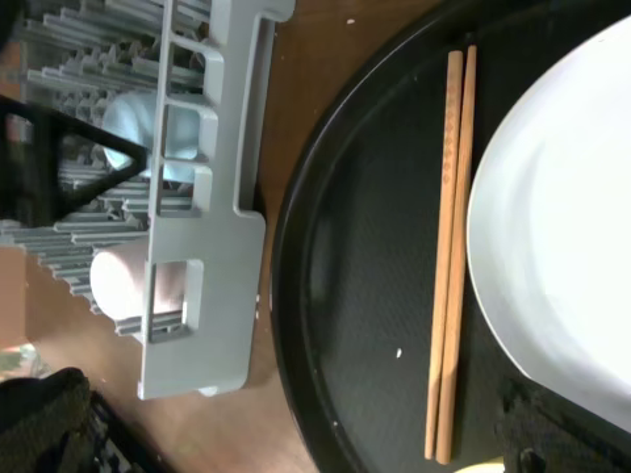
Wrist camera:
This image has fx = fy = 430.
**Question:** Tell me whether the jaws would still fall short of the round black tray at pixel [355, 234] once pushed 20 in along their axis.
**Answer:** Nope

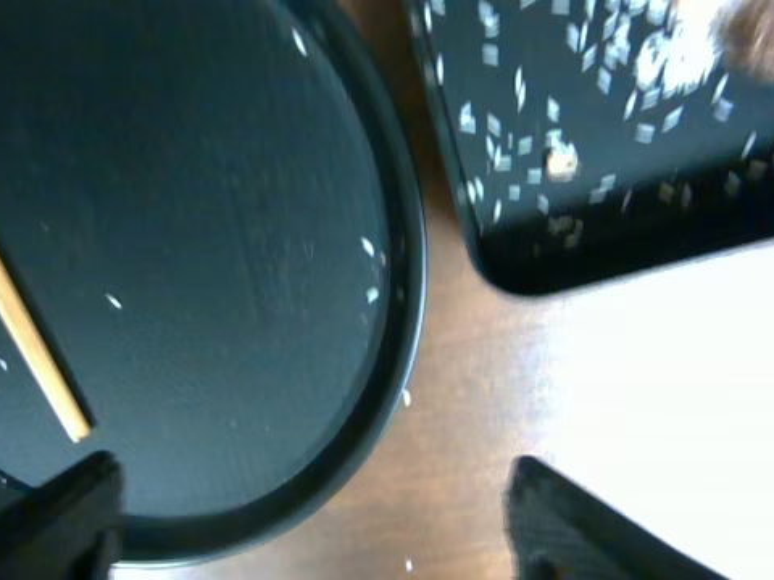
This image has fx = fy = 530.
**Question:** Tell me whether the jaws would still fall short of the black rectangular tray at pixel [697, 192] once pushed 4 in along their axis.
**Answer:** Yep

